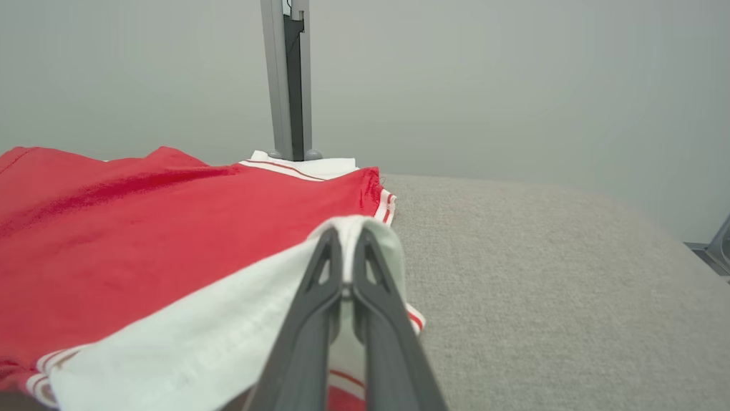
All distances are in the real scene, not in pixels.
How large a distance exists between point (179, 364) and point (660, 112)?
2.808 feet

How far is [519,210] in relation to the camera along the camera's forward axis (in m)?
0.347

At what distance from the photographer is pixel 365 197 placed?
1.051 ft

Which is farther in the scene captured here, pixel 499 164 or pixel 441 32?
pixel 499 164

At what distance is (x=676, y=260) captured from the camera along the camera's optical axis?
298 mm

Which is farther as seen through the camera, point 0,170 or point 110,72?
point 110,72

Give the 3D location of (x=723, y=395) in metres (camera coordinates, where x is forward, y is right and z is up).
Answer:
(0.181, 0.203, -0.106)

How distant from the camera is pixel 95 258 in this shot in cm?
23.5

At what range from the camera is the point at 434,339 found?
0.199 meters

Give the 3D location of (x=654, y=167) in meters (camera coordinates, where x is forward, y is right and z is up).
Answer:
(0.719, 0.582, 0.075)

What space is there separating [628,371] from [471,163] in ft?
1.887

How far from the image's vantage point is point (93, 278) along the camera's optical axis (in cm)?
22.0

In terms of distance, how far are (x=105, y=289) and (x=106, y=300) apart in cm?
1.2

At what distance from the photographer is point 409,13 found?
0.616m

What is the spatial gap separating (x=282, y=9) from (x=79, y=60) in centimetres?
39.5

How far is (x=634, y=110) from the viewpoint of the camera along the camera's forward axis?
66.9cm

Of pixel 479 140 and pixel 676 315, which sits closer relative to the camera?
pixel 676 315

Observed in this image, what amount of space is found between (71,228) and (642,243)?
48.5 cm

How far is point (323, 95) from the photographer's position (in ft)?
2.243

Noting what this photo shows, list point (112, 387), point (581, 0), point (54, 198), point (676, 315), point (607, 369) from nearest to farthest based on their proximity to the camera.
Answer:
point (112, 387)
point (607, 369)
point (676, 315)
point (54, 198)
point (581, 0)

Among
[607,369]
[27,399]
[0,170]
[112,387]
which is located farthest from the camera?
[0,170]

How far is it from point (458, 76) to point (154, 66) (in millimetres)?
553

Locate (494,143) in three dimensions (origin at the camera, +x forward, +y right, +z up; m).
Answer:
(0.711, 0.252, 0.120)
